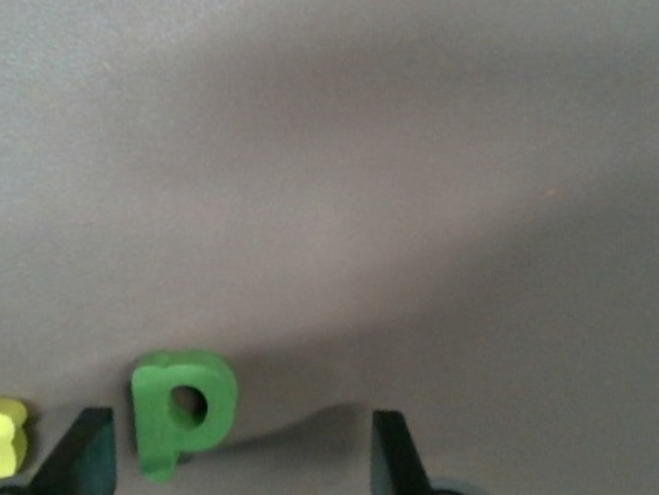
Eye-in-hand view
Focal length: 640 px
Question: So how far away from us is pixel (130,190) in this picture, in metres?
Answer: Close to 0.146 metres.

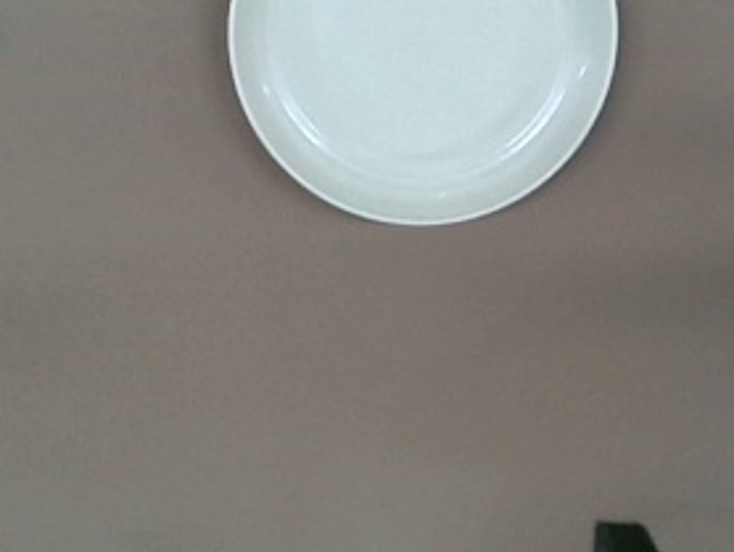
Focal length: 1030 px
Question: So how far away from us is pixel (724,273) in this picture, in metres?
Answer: Close to 0.581 metres.

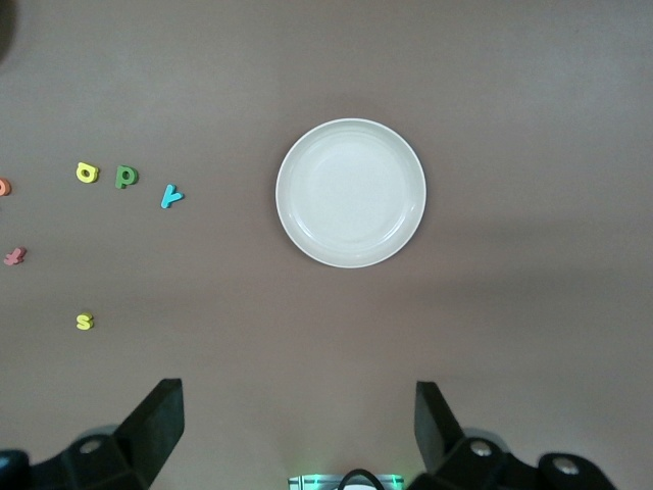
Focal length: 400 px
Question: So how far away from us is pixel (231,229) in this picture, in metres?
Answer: Close to 0.564 metres.

